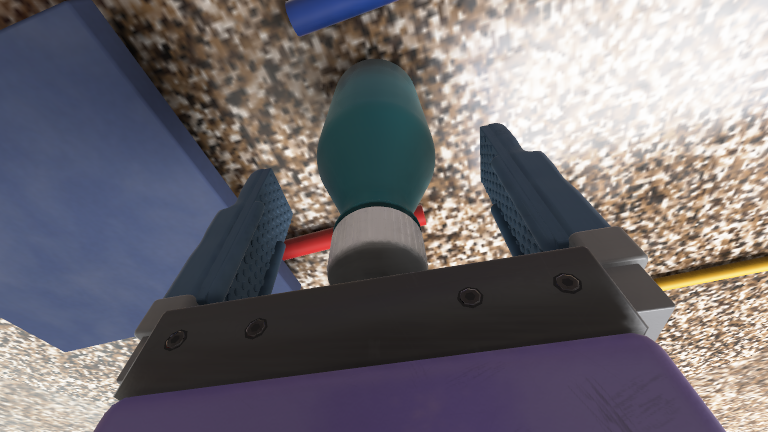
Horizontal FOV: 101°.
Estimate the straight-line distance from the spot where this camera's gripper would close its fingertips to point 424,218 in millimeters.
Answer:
118

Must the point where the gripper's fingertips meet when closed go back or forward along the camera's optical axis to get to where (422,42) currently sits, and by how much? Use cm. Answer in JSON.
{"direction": "forward", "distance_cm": 4.7}

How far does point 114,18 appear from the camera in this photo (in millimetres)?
188

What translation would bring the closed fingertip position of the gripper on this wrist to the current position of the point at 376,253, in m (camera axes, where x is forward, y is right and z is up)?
(-0.065, 0.001, -0.030)

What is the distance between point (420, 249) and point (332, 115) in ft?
0.271

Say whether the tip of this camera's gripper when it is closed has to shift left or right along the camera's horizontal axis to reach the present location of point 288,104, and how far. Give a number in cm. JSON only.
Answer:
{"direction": "left", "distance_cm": 6.3}

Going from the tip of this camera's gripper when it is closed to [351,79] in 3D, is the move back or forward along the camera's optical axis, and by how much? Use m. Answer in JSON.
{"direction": "forward", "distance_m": 0.021}

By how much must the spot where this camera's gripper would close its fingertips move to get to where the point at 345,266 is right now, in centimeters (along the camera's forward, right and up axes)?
(-6.2, -0.8, -3.4)

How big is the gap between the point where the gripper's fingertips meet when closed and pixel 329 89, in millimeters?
96

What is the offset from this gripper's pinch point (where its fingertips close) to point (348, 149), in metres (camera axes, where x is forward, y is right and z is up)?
(-0.029, -0.011, 0.005)

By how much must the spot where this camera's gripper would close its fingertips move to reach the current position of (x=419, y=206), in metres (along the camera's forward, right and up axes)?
(0.114, 0.032, -0.012)

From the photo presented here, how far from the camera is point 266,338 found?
6.3 centimetres

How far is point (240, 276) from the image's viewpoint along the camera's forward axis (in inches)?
4.22

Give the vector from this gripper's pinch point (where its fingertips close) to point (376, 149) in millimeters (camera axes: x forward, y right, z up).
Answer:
(-33, 0, 5)

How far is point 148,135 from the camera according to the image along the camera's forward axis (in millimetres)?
191

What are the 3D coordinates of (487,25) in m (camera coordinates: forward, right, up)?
(0.195, 0.063, 0.116)

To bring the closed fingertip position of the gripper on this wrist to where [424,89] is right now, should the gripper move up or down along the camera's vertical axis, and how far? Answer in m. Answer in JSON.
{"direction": "up", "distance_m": 0.065}

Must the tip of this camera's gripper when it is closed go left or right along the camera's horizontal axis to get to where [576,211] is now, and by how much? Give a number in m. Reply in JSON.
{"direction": "right", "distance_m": 0.054}

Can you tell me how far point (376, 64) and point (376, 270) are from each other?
142mm

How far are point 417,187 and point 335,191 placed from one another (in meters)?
0.032
